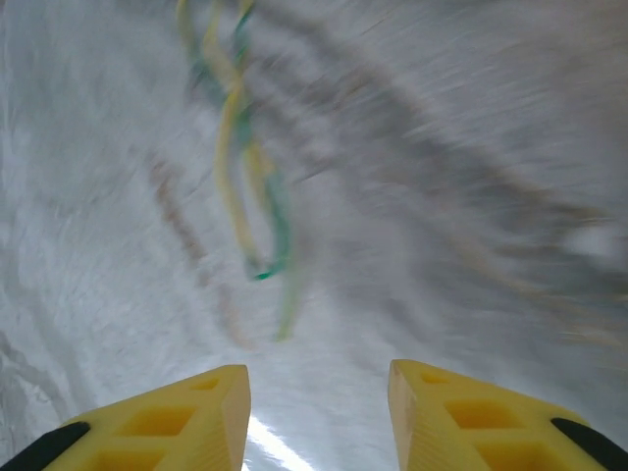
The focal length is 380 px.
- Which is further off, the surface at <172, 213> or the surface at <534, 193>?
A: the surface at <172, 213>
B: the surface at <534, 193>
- A: the surface at <172, 213>
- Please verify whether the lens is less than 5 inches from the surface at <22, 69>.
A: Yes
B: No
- B: No
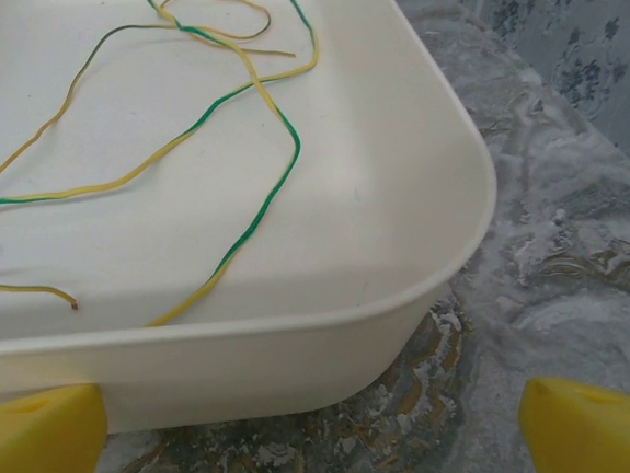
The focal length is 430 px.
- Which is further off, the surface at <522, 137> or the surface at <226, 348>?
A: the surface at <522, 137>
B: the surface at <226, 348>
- A: the surface at <522, 137>
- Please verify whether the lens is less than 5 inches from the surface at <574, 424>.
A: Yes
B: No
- A: Yes
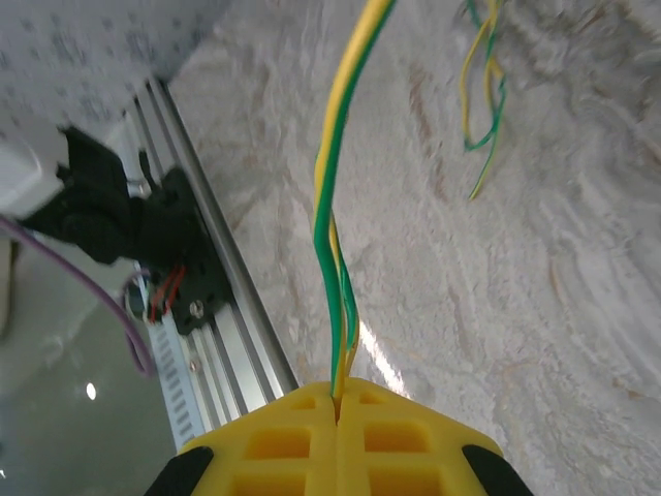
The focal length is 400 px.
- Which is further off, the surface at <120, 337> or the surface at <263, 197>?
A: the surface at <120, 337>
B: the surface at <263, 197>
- A: the surface at <120, 337>
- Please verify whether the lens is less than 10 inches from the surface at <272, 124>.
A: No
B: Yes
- A: No
